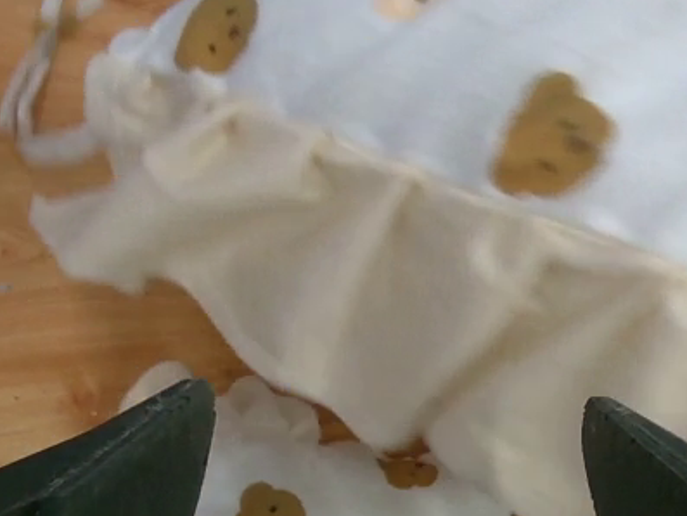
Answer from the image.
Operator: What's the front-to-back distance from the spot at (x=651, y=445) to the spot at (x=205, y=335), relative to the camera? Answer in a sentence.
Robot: My estimate is 29.6 cm.
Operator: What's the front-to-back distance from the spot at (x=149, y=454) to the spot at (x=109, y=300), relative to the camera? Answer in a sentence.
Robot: My estimate is 28.0 cm.
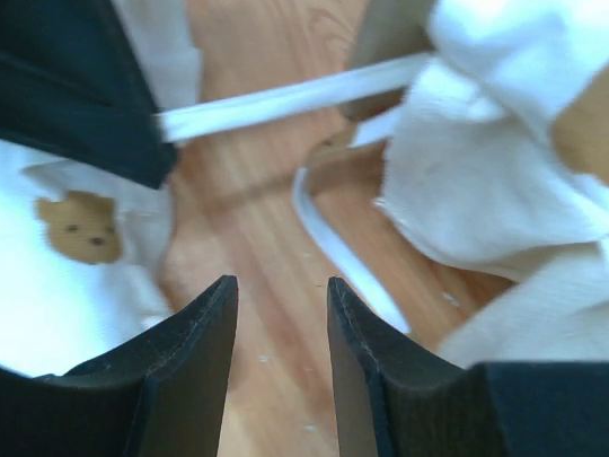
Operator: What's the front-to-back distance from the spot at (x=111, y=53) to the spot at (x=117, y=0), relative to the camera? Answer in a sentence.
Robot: My estimate is 7.0 cm.
